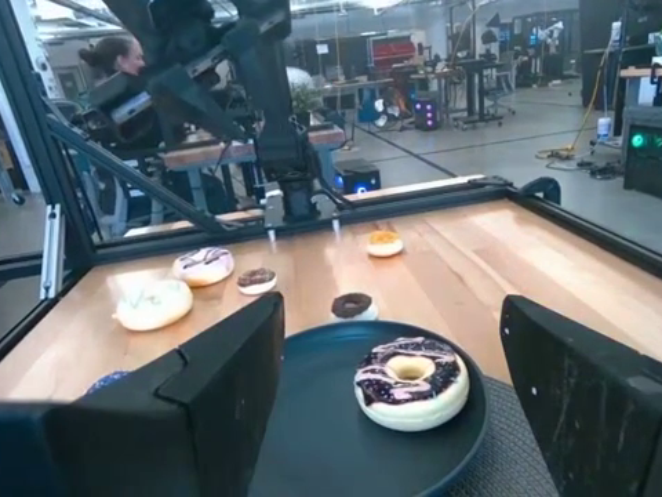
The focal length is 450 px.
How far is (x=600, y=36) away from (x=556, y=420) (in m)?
4.786

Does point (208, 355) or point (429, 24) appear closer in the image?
point (208, 355)

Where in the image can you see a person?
[113,58]

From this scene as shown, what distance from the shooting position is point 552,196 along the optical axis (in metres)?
0.748

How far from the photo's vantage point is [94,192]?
0.747 meters

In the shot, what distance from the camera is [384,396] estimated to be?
31.3 cm

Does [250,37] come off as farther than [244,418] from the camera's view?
Yes

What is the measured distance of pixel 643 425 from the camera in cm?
6.1

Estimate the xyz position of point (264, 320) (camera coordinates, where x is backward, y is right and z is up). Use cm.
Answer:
(-9.0, -1.3, -1.4)

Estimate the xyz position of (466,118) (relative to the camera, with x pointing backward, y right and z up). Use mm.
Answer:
(-4522, 1401, 1341)

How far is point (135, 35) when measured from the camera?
1.252 ft

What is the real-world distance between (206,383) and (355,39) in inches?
185.60

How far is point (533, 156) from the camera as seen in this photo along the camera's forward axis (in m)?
3.708

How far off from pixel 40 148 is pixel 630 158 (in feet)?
12.071

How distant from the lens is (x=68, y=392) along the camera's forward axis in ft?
1.400

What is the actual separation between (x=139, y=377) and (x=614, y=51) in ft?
15.019

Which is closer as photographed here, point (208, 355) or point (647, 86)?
point (208, 355)

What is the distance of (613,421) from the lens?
67 mm
